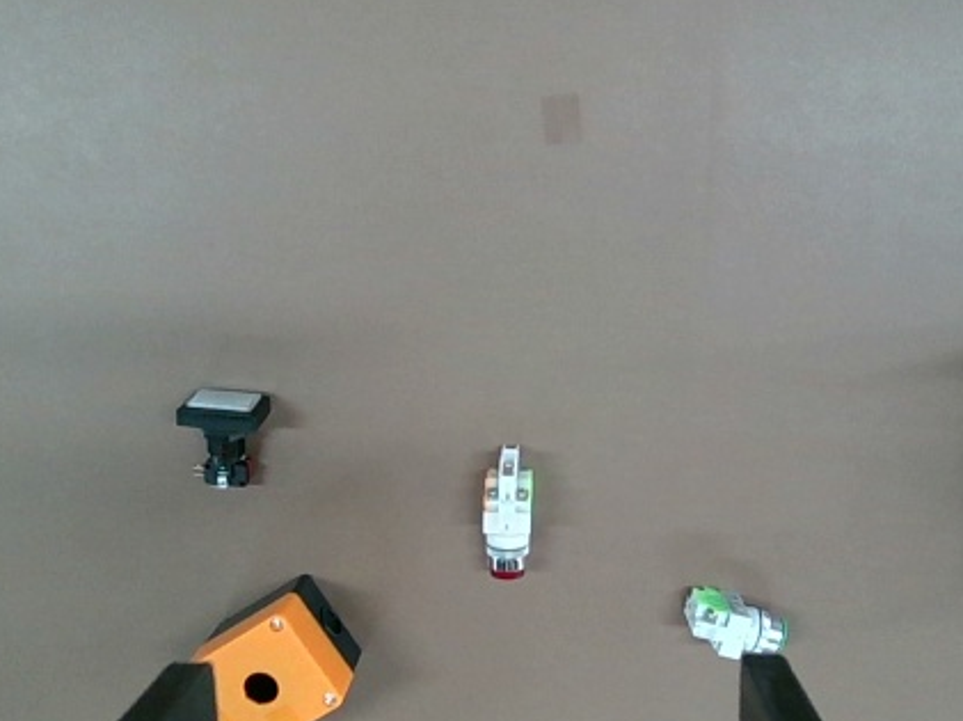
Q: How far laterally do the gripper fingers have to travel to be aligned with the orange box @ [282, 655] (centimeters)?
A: Left: 14.6 centimetres.
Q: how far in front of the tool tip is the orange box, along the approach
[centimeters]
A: 35.7 centimetres.
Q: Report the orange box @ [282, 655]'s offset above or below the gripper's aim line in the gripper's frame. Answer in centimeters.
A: Down: 15.8 centimetres.
